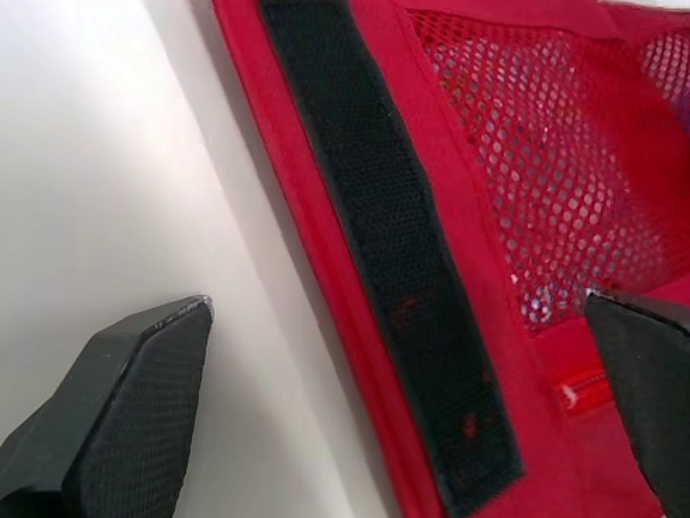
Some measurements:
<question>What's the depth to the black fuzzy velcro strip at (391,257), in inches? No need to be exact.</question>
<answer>4</answer>
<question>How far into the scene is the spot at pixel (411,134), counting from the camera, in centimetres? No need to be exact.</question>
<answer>12</answer>
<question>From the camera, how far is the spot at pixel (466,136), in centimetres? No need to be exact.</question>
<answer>13</answer>
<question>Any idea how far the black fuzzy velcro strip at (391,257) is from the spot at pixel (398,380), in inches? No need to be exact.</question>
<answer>1</answer>
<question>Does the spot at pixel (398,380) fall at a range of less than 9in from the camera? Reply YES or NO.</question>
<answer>YES</answer>
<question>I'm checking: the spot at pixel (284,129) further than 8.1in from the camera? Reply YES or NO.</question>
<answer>NO</answer>
